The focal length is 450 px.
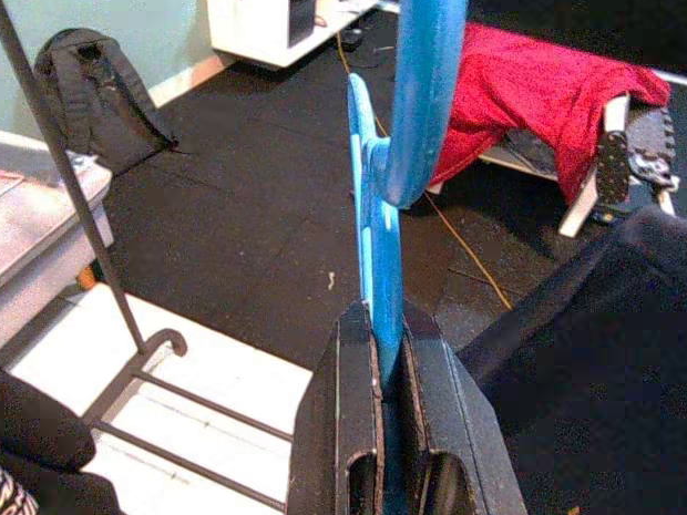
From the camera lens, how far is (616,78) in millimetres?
1079

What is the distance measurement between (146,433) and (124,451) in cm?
4.9

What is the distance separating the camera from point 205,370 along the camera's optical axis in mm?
1005

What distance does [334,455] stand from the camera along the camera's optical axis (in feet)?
0.207

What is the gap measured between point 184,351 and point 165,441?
0.658 ft

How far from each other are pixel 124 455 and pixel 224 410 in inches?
8.71

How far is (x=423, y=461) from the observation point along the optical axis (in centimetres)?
6.6

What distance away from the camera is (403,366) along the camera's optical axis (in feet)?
0.261

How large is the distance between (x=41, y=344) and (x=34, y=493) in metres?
0.759

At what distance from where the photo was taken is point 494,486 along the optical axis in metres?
0.062

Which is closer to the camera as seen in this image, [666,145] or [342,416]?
[342,416]

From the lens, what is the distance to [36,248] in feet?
2.649

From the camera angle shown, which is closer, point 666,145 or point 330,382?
point 330,382

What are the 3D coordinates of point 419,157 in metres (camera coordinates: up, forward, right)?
(0.013, 0.059, 0.010)

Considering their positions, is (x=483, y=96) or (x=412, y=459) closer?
(x=412, y=459)

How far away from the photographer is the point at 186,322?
3.538 ft

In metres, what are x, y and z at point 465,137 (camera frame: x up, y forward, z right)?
(0.311, 1.146, 0.316)

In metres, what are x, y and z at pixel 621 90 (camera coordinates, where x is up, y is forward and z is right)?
(0.403, 1.061, 0.668)

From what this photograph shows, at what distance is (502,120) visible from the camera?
109.7 cm

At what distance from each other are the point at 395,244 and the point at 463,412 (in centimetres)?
2.9

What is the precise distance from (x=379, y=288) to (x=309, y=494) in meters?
0.033
